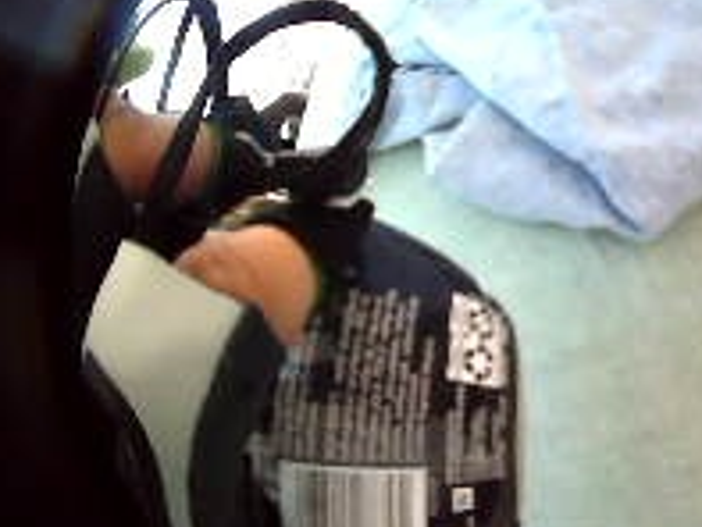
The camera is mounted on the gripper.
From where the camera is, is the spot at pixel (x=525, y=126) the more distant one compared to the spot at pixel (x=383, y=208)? No.
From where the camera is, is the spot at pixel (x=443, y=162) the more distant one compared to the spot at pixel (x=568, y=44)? Yes.
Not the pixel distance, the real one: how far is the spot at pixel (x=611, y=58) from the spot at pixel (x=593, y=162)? Roughly 2.4 inches.
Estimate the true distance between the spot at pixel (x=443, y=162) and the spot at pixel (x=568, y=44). Roughly 3.8 inches.
